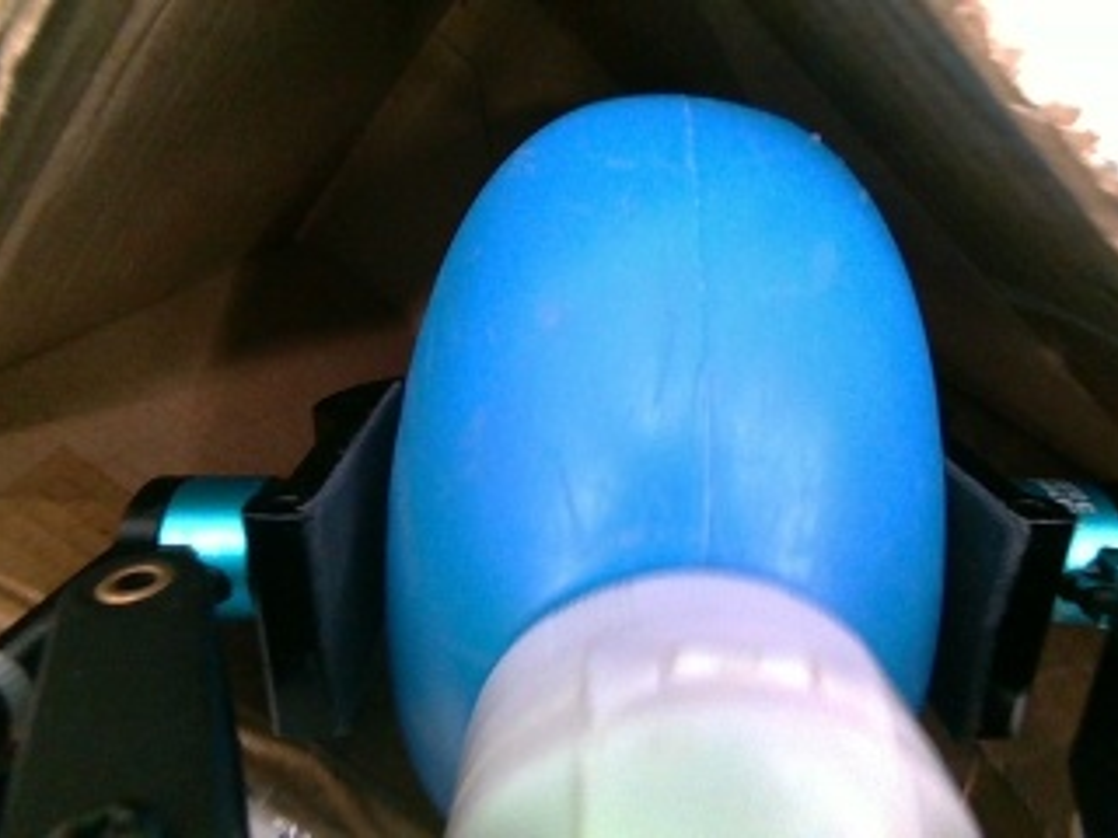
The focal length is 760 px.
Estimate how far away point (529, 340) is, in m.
0.077
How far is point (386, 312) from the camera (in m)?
0.225
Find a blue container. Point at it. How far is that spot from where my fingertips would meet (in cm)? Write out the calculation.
Where the fingertips would meet: at (620, 469), depth ~ 11.4 cm
Blue container: at (672, 413), depth ~ 7.3 cm
Ahead = object depth - fingertip depth = 7.3 - 11.4 = -4.1 cm
Right of the fingertips ~ 0.2 cm
Down from the fingertips ~ -0.8 cm
Total distance = sqrt(ahead**2 + right**2 + down**2) = sqrt((-4.1)**2 + 0.2**2 + (-0.8)**2) = 4.2 cm
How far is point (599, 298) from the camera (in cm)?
7.6
